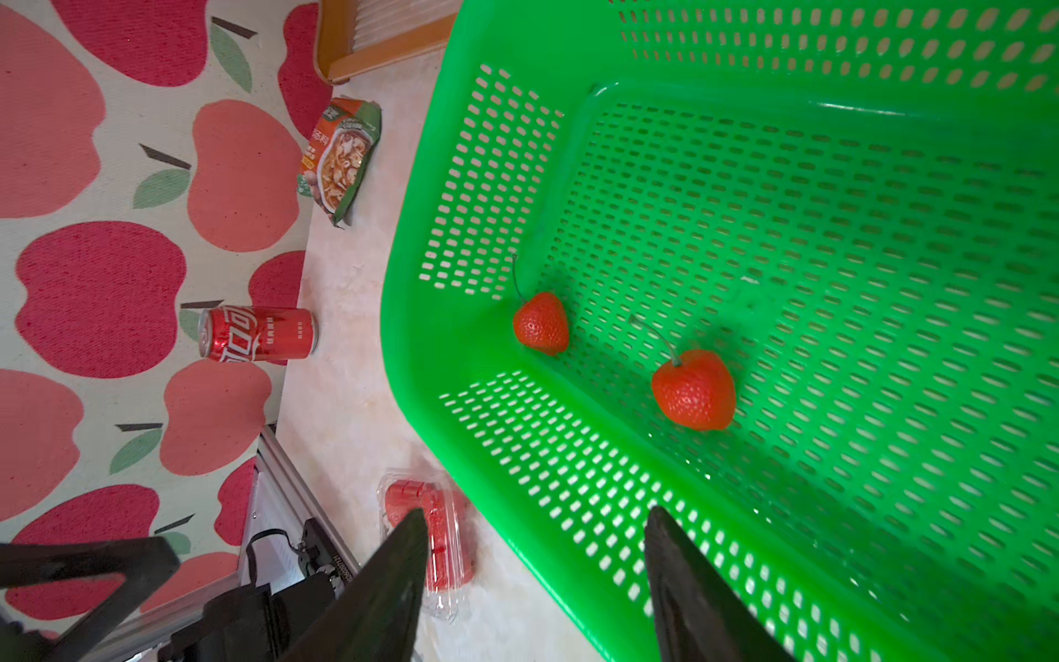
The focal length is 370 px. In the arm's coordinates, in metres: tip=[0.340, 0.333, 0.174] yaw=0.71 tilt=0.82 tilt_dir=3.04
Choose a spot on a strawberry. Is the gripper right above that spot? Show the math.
Strawberry: pixel (542, 329)
Where the gripper would land: (686, 441)
Offset right in the image ≈ -0.084 m
Offset up in the image ≈ 0.063 m
Image right, in the arm's axes = (cos(yaw), sin(yaw)) = (cos(0.71), sin(0.71)) = (0.758, 0.652)
Image up, in the arm's axes = (-sin(yaw), cos(yaw)) = (-0.652, 0.758)
Move = offset right * image right + offset up * image up = -0.084 * (0.758, 0.652) + 0.063 * (-0.652, 0.758) = (-0.105, -0.007) m
Goal = tip + move = (0.340, 0.333) + (-0.105, -0.007) = (0.235, 0.326) m
Length of the move = sqrt((-0.105)^2 + (-0.007)^2) = 0.105 m
Lined up (within 0.02 m)? 0.105 >= 0.02, so no
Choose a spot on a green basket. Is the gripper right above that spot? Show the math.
Green basket: pixel (777, 177)
Where the gripper would land: (686, 441)
Offset right in the image ≈ 0.051 m
Offset up in the image ≈ 0.134 m
Image right, in the arm's axes = (cos(yaw), sin(yaw)) = (cos(0.71), sin(0.71)) = (0.758, 0.652)
Image up, in the arm's axes = (-sin(yaw), cos(yaw)) = (-0.652, 0.758)
Move = offset right * image right + offset up * image up = 0.051 * (0.758, 0.652) + 0.134 * (-0.652, 0.758) = (-0.049, 0.135) m
Goal = tip + move = (0.340, 0.333) + (-0.049, 0.135) = (0.291, 0.468) m
Length of the move = sqrt((-0.049)^2 + 0.135^2) = 0.144 m
Lined up (within 0.02 m)? 0.144 >= 0.02, so no
